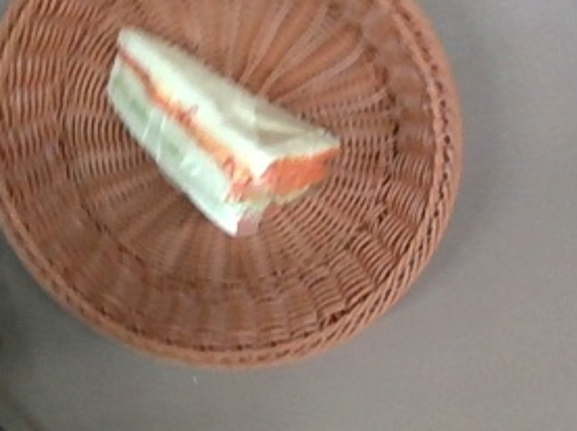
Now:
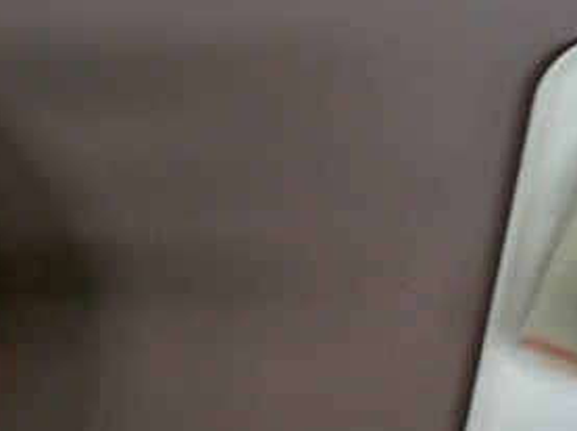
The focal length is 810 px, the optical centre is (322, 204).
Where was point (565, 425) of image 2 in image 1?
out of view
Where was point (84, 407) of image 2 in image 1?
[494, 154]
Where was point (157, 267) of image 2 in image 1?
[537, 22]
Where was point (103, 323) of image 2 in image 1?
[501, 80]
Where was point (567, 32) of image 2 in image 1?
out of view
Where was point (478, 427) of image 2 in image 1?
out of view
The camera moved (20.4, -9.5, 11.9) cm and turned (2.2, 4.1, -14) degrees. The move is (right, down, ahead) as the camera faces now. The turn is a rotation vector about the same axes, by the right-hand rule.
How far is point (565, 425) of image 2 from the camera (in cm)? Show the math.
Match in image 1: out of view, so can't triangulate
Estimated depth ~ 41.8 cm
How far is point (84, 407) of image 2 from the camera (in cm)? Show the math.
Match in image 1: (494, 154)
Lens distortion: small
Without the rotation = (494, 154) rotated by (-2.2, -4.1, 14) degrees = (438, 221)
Parallax in x = 438 - 84 = 354 px
Pixels from centre = 438 - 322 = 116 px
Depth = (focal length * move right - pixels from centre * move ahead) / parallax = (810 * 20.4 - 116 * 11.9) / 354 = (16524 - 1380.4) / 354 = 15143.6 / 354 = 42.8 cm
